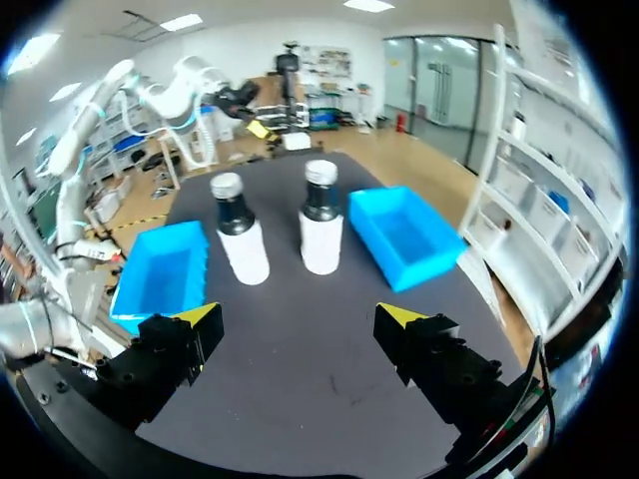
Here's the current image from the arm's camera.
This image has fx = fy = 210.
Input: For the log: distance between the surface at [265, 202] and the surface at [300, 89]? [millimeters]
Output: About 3341mm
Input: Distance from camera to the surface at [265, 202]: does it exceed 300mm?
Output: Yes
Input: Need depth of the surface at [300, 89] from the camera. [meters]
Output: About 2.952m
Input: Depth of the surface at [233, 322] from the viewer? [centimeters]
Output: About 31.3cm
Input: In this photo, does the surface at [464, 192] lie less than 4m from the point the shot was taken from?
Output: Yes
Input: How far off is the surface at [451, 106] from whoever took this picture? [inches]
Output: About 99.1in
